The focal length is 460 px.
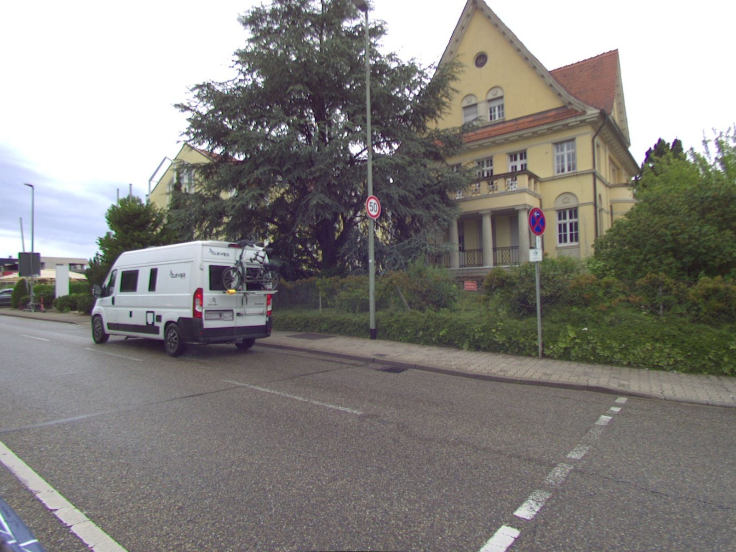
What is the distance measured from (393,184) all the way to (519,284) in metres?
7.07

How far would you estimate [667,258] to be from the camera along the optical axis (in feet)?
31.6

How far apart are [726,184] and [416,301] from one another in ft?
22.8

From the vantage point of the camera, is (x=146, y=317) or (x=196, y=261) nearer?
(x=196, y=261)

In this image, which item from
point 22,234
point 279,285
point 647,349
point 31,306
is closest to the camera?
point 647,349

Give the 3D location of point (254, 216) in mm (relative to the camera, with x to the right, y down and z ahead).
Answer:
(-4690, -2358, 18682)

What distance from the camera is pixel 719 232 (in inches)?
359

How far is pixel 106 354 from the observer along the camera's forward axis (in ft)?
33.4

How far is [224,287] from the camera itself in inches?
345

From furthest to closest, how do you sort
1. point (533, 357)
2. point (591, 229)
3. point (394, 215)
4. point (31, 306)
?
point (31, 306) > point (591, 229) > point (394, 215) > point (533, 357)

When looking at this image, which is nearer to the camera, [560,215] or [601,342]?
[601,342]

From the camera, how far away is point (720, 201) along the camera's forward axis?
9.31 meters

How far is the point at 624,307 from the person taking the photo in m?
10.1

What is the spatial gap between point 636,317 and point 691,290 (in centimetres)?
110

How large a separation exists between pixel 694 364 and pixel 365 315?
8039 mm

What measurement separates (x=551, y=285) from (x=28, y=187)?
36.5 m

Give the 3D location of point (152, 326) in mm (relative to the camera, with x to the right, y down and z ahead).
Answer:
(-4896, 1113, 10255)

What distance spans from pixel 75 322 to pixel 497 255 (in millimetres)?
20961

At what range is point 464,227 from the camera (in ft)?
83.5

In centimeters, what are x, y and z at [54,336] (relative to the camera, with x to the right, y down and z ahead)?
(-1014, 192, 1455)

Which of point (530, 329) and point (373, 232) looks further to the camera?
point (373, 232)

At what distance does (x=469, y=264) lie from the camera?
2520cm

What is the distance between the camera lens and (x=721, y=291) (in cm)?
872
